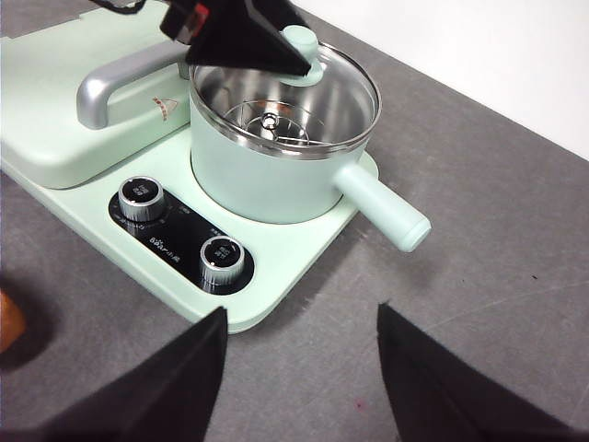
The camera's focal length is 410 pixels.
When the steel handle at <109, 77> and the knob at <142, 200> are compared by distance to the fingertips, the closer is the knob.
